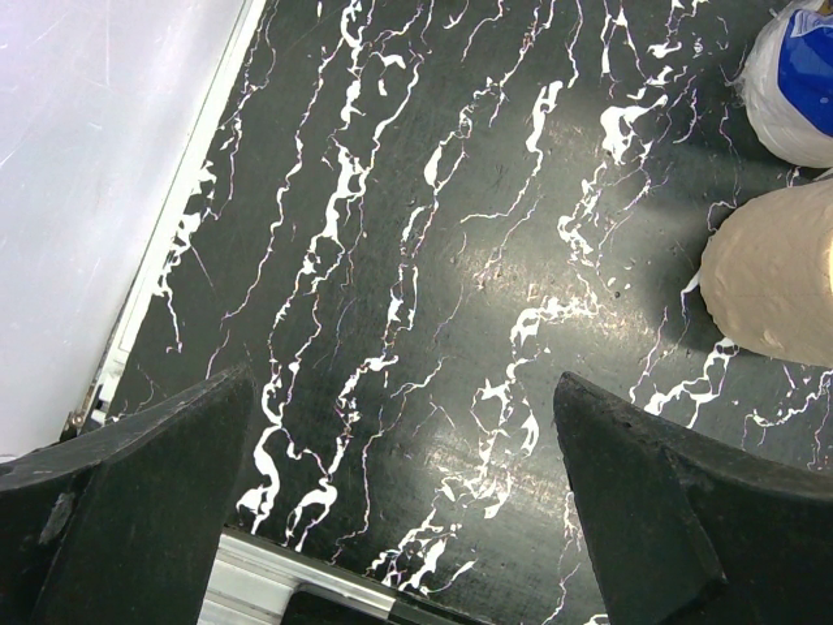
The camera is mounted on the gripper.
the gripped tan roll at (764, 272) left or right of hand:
right
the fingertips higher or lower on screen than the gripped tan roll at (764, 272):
lower
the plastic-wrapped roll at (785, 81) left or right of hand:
right
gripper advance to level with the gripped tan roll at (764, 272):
12.4 cm
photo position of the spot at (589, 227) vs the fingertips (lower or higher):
higher
